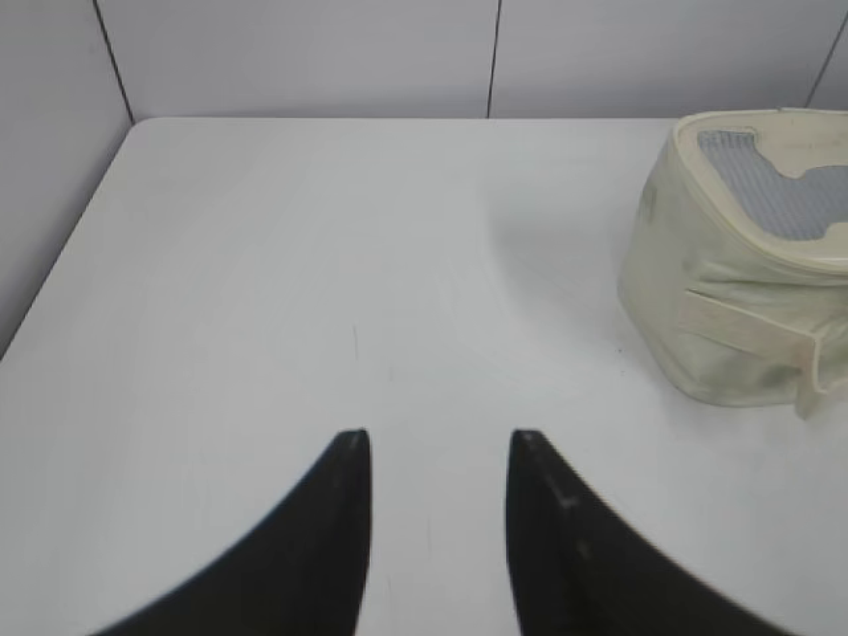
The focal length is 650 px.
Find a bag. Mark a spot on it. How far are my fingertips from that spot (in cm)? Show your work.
Where the fingertips would meet: pixel (438, 488), depth ≈ 12.0 cm
Bag: pixel (734, 281), depth ≈ 37.5 cm
Forward = object depth − fingertip depth = 37.5 − 12.0 = 25.5 cm
Right of the fingertips ≈ 17.5 cm
Down from the fingertips ≈ -4.4 cm
Total distance = √(forward² + right² + down²) = √(25.5² + 17.5² + (-4.4)²) = 31.2 cm
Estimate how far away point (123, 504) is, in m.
0.380
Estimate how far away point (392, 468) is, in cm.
40.1
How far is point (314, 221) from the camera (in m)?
0.570
